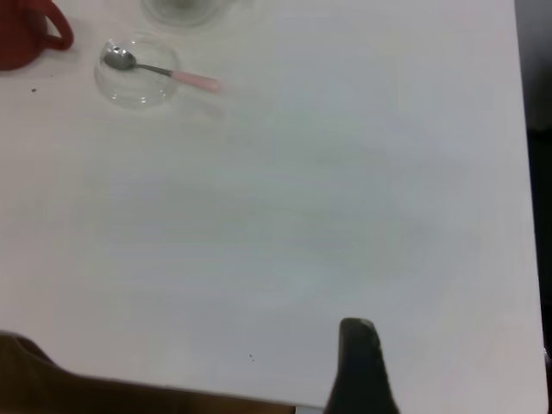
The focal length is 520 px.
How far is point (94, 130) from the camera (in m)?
0.52
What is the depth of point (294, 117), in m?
0.54
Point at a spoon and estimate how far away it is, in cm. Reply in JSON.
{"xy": [117, 58], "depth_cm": 55.3}
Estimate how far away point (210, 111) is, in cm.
53.9
